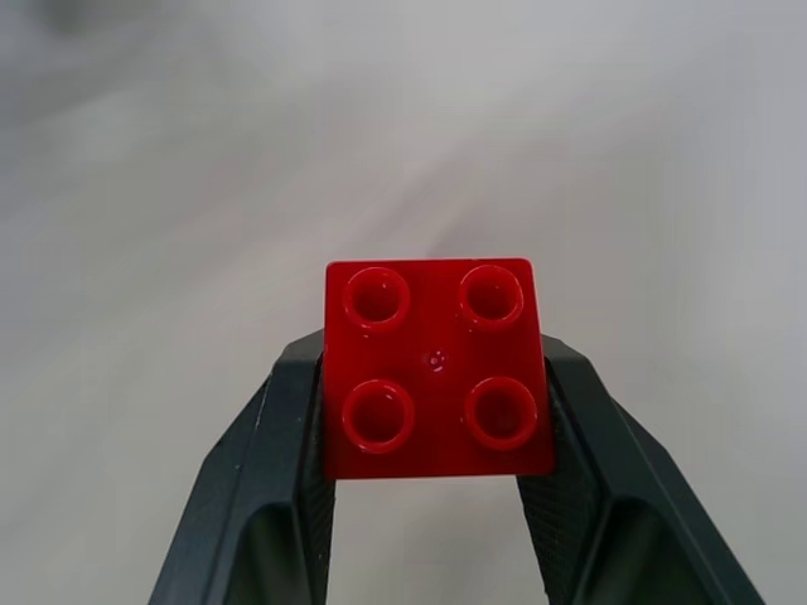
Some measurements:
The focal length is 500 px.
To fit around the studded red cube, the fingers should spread 3.2 cm.
